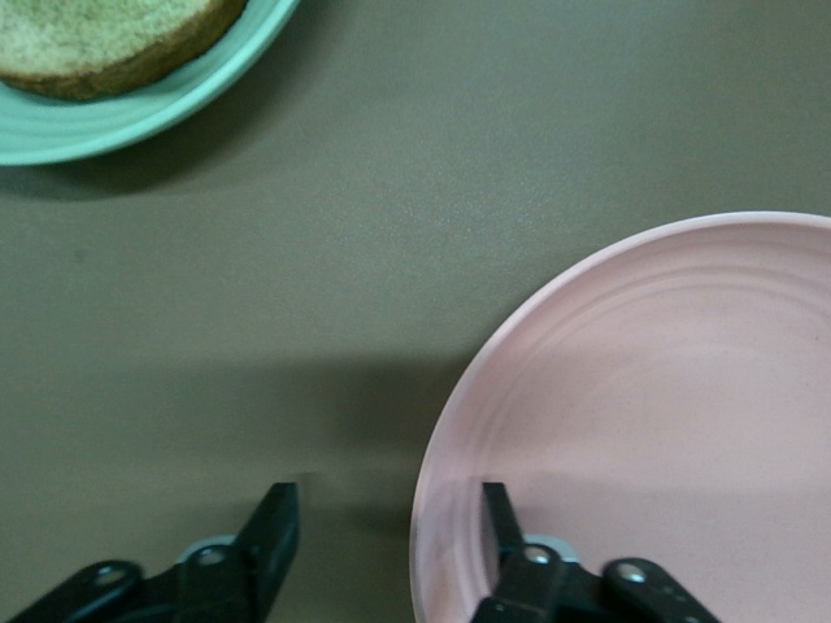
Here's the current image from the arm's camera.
Question: Is the light blue plate at (44, 130) to the left or right of the pink plate at (647, 403) in the image?
Options: left | right
Answer: left

Question: To get the light blue plate at (44, 130) onto the pink plate at (647, 403), is the required image direction down or up?
Options: up | down
Answer: down

